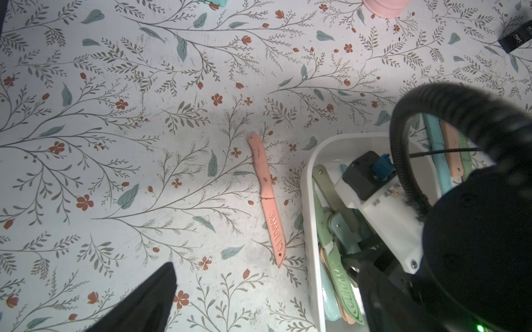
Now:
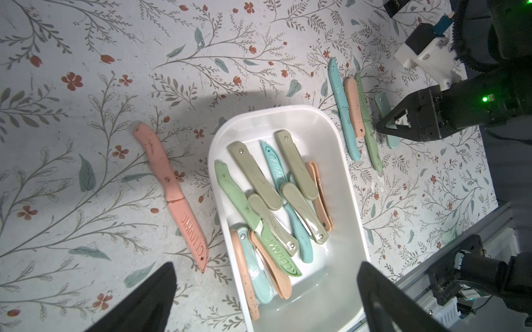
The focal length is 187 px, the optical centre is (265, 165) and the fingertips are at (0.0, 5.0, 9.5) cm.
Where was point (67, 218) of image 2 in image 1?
[196, 193]
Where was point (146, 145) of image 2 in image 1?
[255, 150]
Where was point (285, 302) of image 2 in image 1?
[347, 326]
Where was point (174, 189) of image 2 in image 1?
[268, 188]
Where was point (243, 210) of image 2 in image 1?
[319, 224]
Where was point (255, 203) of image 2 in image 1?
[331, 220]
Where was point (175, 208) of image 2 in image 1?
[266, 204]
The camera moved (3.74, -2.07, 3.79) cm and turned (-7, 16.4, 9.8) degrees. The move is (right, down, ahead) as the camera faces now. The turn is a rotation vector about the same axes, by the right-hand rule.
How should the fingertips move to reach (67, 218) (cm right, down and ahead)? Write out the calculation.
In image 1: (196, 193)
Lens distortion: small
Without the rotation = (196, 193) rotated by (7, -16.4, -9.8) degrees = (133, 191)
Disparity in x = 133 - 67 = 66 px
Pixels from centre = 133 - 265 = -132 px
Depth = (focal length * move right - pixels from centre * move ahead) / disparity = (187 * 3.74 - (-132) * 3.79) / 66 = (699.38 - (-500.28)) / 66 = 1199.66 / 66 = 18.2 cm
Right of the camera ~ -19.4 cm
Down from the camera ~ 4.9 cm
Offset = (right, down, depth) - fingertips = (-19.4, 4.9, 18.2) - (0.0, 5.0, 9.5) = (-19.4, -0.1, 8.7) cm
Is that point where the fingertips would close? no
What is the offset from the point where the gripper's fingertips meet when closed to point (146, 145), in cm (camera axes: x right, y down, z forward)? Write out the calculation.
In image 1: (255, 150)
Lens distortion: small
Without the rotation = (255, 150) rotated by (7, -16.4, -9.8) degrees = (194, 132)
Disparity in x = 194 - 146 = 48 px
Pixels from centre = 194 - 265 = -71 px
Depth = (focal length * move right - pixels from centre * move ahead) / disparity = (187 * 3.74 - (-71) * 3.79) / 48 = (699.38 - (-269.09)) / 48 = 968.47 / 48 = 20.2 cm
Right of the camera ~ -12.9 cm
Down from the camera ~ -2.0 cm
Offset = (right, down, depth) - fingertips = (-12.9, -2.0, 20.2) - (0.0, 5.0, 9.5) = (-12.9, -7.0, 10.7) cm
Is that point where the fingertips would close? no
